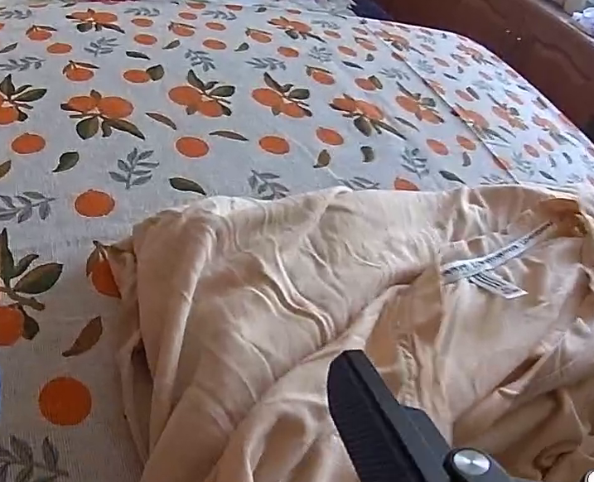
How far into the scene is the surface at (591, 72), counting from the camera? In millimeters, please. 1305 millimeters
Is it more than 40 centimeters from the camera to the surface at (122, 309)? nope
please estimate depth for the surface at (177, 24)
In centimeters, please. 42.3 centimeters
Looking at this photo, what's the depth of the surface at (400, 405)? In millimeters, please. 95 millimeters
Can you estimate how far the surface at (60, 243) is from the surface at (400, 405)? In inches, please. 7.1 inches
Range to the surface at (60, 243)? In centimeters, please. 21.9 centimeters
